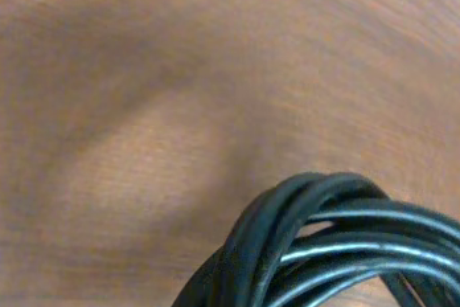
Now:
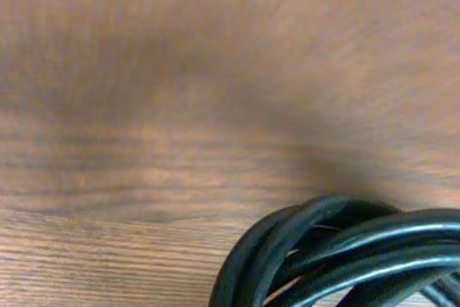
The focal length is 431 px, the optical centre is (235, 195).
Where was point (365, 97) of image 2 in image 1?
hidden
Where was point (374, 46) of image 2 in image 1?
[295, 159]
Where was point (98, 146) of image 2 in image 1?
out of view
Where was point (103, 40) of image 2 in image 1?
[10, 129]
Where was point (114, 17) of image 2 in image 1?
[25, 106]
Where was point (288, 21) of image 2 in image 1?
[213, 128]
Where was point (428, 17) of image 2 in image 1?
[346, 136]
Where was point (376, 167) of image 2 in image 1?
hidden
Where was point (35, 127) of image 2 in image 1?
out of view
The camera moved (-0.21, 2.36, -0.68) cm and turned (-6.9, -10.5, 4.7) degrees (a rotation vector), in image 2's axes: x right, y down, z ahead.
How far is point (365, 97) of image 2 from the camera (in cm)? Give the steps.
Match in image 1: hidden, so can't triangulate
Depth by eye ≈ 19.3 cm
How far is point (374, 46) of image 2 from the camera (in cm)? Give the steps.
Match in image 1: (295, 159)
Lens distortion: small
Corrected for the turn = (295, 159) rotated by (6.9, 10.5, -4.7) degrees = (375, 95)
Disparity in y = 95 - 46 = 49 px
Pixels from centre = 95 - 195 = -100 px
Depth = (focal length × move down - pixels from centre × move ahead) / disparity = (431 × 2.36 - (-100) × (-0.68)) / 49 = (1017.16 - 68) / 49 = 949.16 / 49 = 19.4 cm
